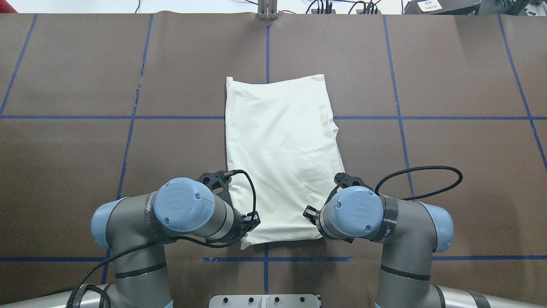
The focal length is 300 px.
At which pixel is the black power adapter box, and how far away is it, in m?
(420, 7), 1.105 m
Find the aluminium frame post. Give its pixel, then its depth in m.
(267, 10), 0.991 m
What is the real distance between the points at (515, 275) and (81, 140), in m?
1.219
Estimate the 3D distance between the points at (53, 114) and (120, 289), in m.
0.702
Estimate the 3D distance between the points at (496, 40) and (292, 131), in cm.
77.9
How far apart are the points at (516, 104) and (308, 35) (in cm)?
68.8
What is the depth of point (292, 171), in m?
0.831
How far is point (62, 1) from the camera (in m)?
1.192
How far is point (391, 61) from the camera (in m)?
0.977
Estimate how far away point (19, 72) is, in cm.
93.8
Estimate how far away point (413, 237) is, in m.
0.464
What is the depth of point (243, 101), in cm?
89.4
